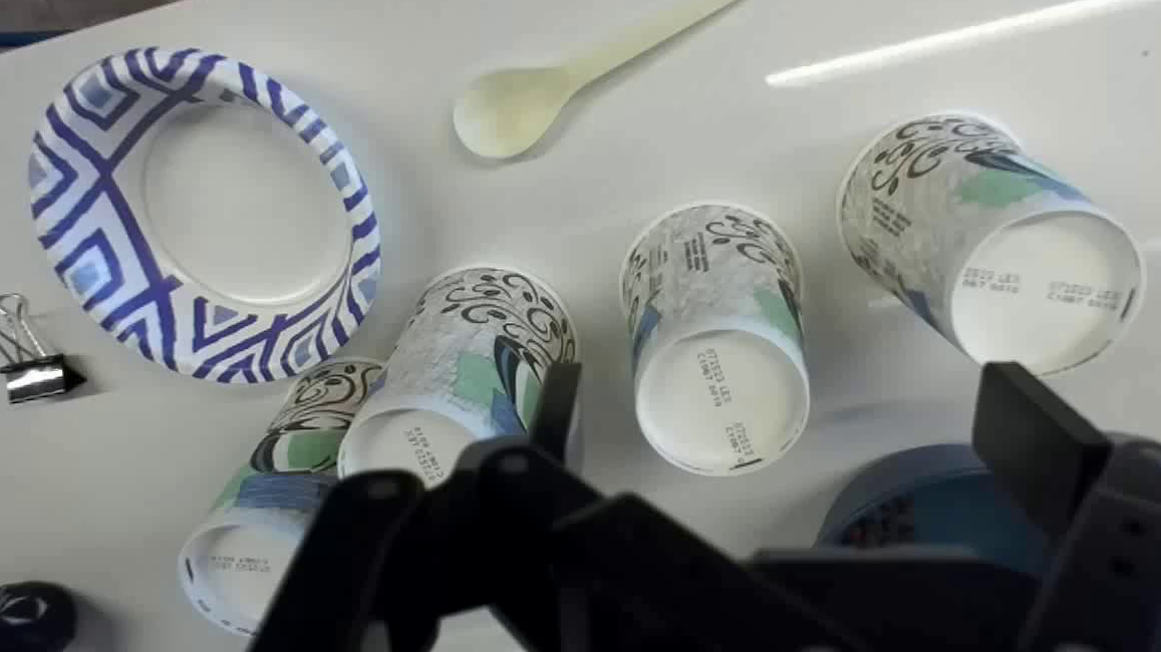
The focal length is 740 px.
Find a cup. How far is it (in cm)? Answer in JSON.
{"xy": [977, 237], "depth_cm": 23.0}
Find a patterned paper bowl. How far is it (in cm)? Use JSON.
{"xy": [188, 292], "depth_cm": 36.5}
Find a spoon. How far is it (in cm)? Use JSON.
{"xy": [509, 103], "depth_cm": 32.4}
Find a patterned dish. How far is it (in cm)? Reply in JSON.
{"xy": [228, 339], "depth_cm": 35.8}
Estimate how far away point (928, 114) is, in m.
0.322
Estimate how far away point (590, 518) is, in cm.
9.4
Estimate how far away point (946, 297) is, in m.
0.240
